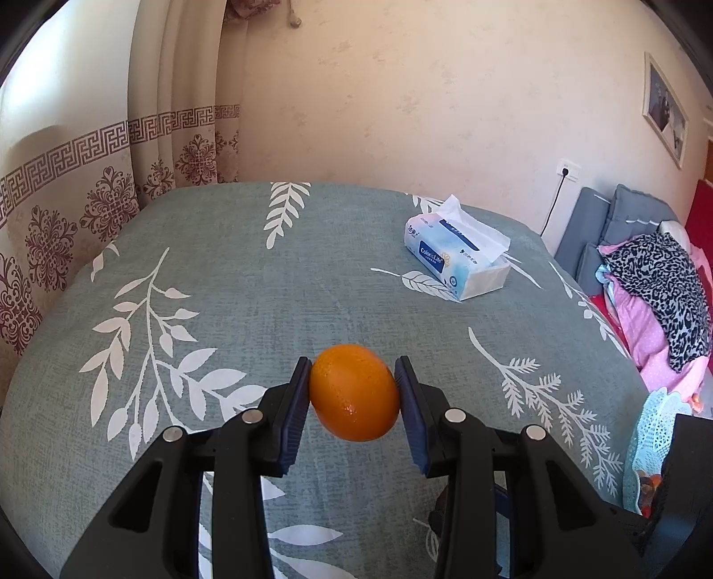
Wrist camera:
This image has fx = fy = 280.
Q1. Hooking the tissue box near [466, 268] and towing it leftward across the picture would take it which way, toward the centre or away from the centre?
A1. Toward the centre.

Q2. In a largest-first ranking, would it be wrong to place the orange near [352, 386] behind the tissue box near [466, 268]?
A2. No.

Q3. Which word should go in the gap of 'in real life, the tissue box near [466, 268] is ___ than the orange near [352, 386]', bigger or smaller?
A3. Bigger.

